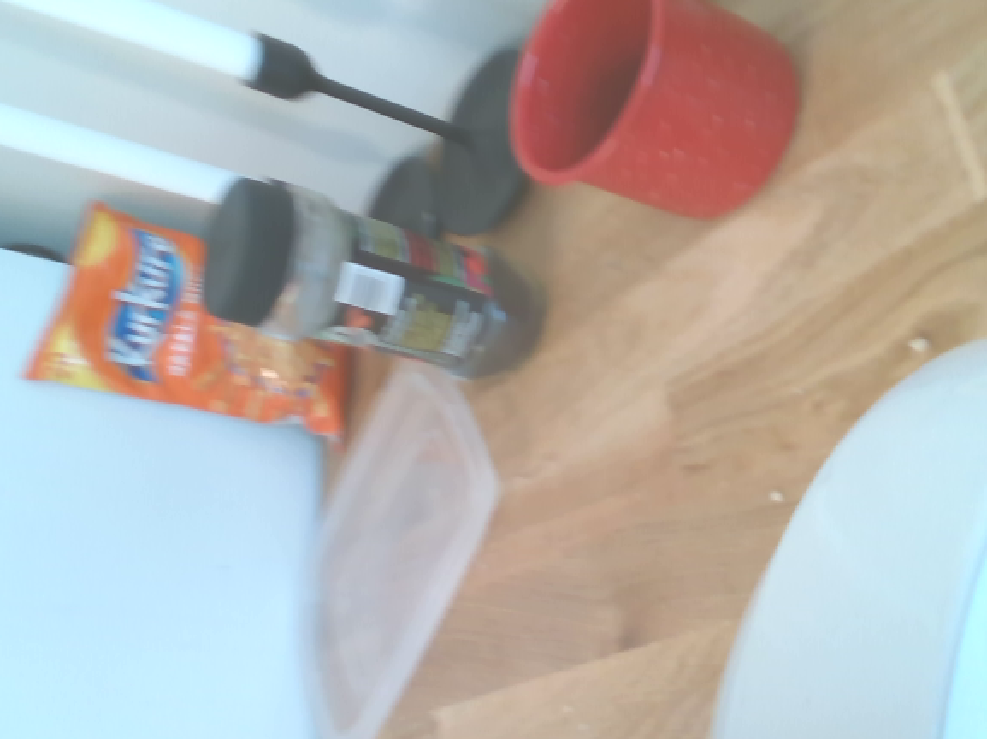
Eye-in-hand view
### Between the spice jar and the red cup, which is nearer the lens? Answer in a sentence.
Measured from the camera, the closer of the red cup and the spice jar is the red cup.

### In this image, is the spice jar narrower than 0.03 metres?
No.

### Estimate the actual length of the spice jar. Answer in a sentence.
Based on the photo, the length of the spice jar is estimated at 0.165 metres.

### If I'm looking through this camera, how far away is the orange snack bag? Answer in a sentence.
The camera sees the orange snack bag at a depth of 0.676 metres.

